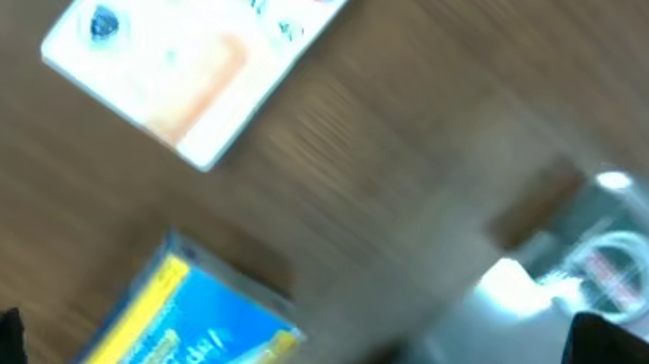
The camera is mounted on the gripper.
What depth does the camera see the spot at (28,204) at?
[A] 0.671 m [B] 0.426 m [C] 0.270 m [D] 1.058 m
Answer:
[C] 0.270 m
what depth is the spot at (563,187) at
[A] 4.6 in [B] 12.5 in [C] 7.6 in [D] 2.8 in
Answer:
[B] 12.5 in
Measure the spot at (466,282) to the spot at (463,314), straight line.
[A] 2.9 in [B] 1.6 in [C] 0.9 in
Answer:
[C] 0.9 in
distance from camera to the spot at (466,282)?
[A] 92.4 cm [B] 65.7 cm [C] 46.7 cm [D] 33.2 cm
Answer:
[D] 33.2 cm
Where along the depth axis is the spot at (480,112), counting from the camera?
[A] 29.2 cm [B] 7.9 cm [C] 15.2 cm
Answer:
[A] 29.2 cm
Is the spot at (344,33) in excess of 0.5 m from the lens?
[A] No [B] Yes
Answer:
[A] No
